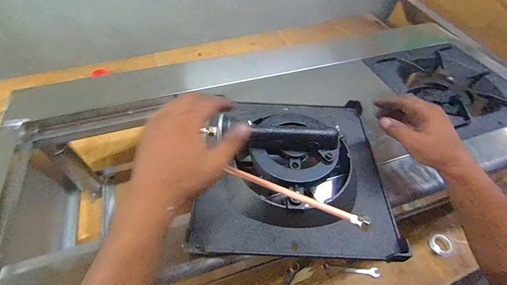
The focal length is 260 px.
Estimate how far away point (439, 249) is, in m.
0.671
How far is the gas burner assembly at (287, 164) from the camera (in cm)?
40.6
